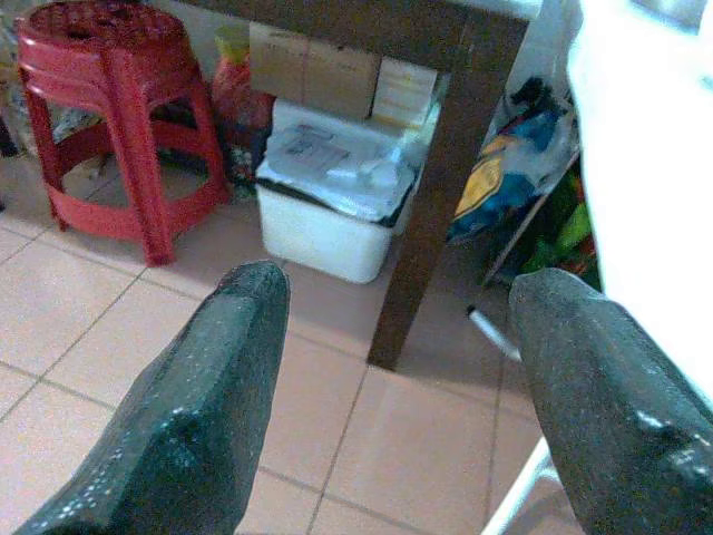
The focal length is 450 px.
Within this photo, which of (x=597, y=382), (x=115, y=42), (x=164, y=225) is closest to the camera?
(x=597, y=382)

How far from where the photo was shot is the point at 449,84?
52.6 cm

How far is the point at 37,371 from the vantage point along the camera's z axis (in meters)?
0.846

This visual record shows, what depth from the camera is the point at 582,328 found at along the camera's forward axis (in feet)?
0.237

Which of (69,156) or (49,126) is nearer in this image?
(49,126)

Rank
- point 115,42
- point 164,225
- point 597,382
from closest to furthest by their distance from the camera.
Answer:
point 597,382 < point 115,42 < point 164,225

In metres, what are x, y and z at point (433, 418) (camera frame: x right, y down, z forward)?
(0.149, 0.311, 0.890)

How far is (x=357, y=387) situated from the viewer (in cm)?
91.4

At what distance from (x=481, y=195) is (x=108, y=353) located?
0.790 metres

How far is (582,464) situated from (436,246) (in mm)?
636

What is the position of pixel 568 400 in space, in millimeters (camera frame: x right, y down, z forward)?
(35, 24, 76)

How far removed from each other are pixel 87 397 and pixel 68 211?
0.407 m

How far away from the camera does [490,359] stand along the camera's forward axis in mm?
1003

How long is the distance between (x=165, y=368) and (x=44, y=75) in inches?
38.82

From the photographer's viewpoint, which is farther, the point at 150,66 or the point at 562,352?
the point at 150,66

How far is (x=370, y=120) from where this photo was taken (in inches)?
42.69

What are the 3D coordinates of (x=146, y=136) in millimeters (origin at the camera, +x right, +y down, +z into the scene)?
(-407, -238, 868)

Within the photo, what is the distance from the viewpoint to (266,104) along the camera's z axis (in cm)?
115.1

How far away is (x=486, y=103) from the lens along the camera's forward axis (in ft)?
1.729

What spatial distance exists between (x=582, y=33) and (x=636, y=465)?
1.604 ft

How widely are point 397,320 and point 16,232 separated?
0.926 metres

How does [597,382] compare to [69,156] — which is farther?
[69,156]

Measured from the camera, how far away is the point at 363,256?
1017 millimetres
